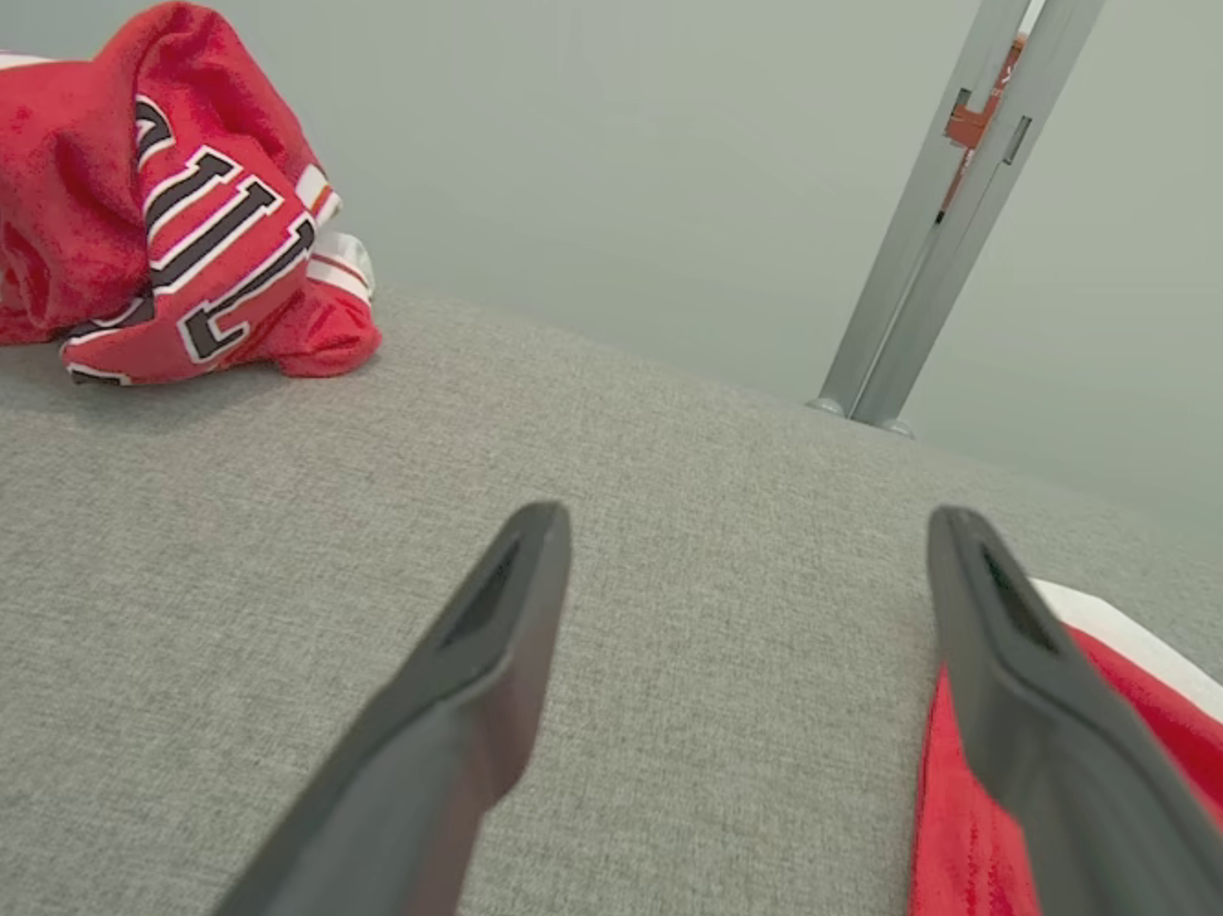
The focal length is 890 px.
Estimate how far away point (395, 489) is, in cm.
28.6
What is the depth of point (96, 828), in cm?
17.6
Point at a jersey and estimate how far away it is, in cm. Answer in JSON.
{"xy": [116, 204], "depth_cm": 26.0}
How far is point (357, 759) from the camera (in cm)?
7.0
